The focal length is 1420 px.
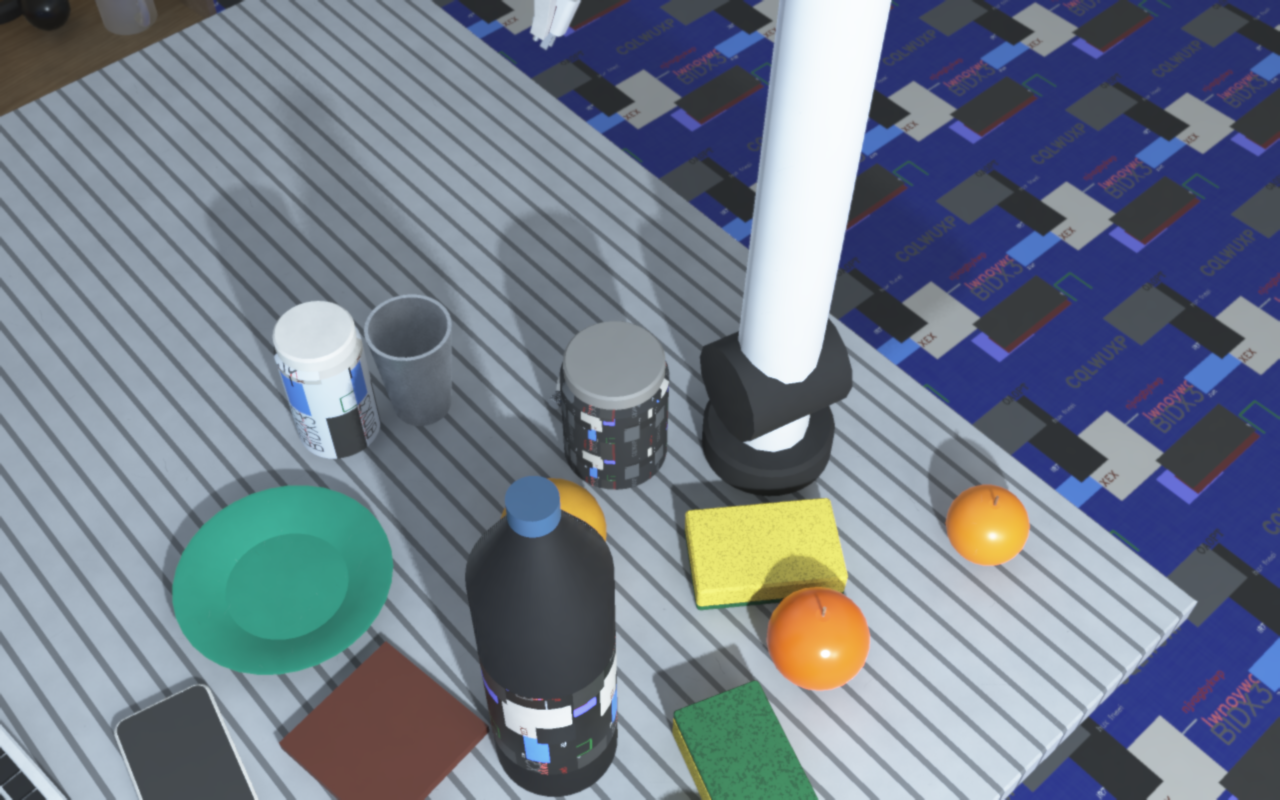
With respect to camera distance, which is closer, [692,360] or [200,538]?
[200,538]

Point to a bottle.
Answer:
(546, 641)

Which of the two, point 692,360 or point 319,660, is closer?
point 319,660

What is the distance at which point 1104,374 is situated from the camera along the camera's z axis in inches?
89.67

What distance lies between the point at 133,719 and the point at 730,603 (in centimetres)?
44.3

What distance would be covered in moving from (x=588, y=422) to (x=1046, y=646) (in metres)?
0.383

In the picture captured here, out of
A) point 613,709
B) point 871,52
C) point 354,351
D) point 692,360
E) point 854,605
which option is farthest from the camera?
point 692,360

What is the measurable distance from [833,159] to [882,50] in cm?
199.6

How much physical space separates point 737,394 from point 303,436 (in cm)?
35.8

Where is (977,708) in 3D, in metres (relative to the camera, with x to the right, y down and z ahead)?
(0.246, 0.225, 1.036)

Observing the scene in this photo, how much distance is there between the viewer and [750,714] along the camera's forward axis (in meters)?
0.993

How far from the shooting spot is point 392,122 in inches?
55.83

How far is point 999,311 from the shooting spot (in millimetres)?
2358

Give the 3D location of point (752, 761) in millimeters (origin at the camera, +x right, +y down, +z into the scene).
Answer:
(77, 247, 972)

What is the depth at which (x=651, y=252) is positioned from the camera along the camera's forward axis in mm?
1311

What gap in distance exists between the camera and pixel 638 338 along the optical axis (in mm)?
1090

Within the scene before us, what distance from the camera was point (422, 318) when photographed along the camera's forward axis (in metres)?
1.160

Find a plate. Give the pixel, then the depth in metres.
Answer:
[282,580], 1.094 metres

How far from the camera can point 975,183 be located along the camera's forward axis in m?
2.543
